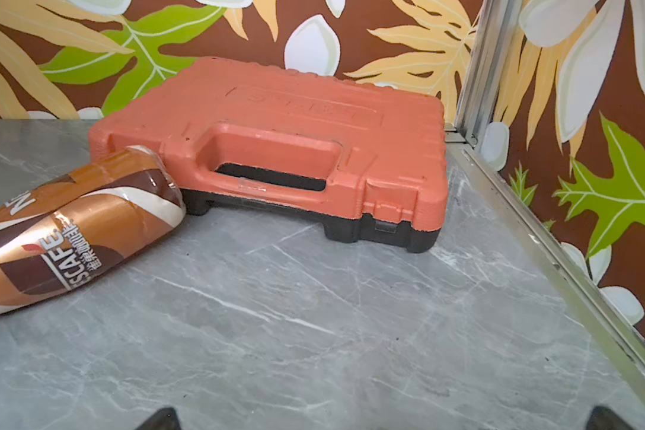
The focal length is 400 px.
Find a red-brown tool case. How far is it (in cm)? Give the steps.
Position in the image: (263, 136)
Opposite edges: (105, 117), (446, 179)
Span in pixels = sqrt((446 - 105)**2 + (179 - 117)**2) = 347 px
Physical span ~ 25.8 cm
Depth = focal length * physical span / span in pixels = 400 * 25.8 / 347 = 29.7 cm
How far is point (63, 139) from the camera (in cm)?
37.1
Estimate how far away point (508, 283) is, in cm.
30.2
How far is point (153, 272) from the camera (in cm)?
26.2
